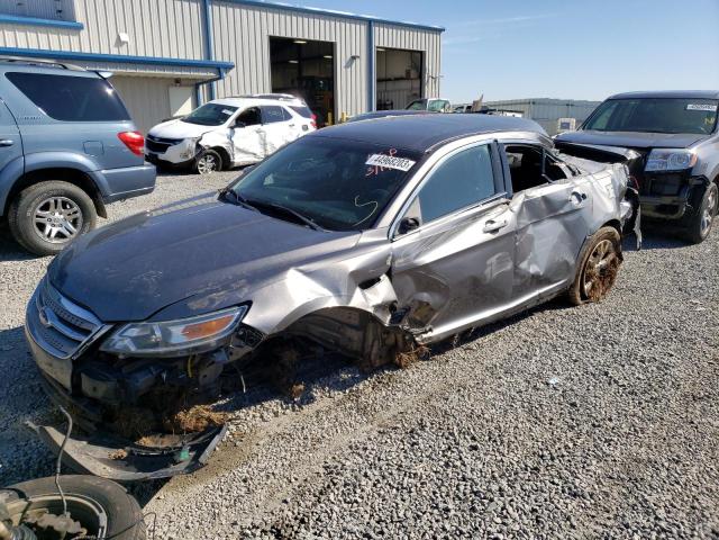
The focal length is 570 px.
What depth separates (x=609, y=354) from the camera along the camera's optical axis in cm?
427

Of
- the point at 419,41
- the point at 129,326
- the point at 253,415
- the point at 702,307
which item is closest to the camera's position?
the point at 129,326

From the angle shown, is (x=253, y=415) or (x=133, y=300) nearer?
(x=133, y=300)

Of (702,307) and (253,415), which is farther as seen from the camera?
(702,307)

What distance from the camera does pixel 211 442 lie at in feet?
8.89

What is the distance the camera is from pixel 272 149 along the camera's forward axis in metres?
14.4

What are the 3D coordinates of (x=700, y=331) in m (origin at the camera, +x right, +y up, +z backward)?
(2.83, -0.51, -4.75)

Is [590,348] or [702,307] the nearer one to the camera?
[590,348]

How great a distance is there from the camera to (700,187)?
23.8ft

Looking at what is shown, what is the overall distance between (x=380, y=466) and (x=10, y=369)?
101 inches

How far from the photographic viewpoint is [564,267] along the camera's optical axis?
4703 mm

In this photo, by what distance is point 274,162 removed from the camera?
14.6 feet

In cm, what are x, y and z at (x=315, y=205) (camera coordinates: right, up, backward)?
(-29, 43, -377)

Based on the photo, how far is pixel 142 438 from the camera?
275 cm

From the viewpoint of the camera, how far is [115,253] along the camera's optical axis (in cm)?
320

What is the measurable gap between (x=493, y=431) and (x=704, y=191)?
18.8 ft

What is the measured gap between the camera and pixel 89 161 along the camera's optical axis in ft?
21.3

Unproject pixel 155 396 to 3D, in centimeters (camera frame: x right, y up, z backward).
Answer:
(-101, -63, -284)

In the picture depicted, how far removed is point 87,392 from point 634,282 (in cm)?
531

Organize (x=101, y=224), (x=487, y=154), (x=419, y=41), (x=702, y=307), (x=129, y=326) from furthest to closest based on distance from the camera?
(x=419, y=41) > (x=101, y=224) > (x=702, y=307) > (x=487, y=154) > (x=129, y=326)

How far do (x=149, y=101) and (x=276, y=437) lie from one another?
59.6ft

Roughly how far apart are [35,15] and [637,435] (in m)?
20.5

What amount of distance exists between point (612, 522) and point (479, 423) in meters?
0.90
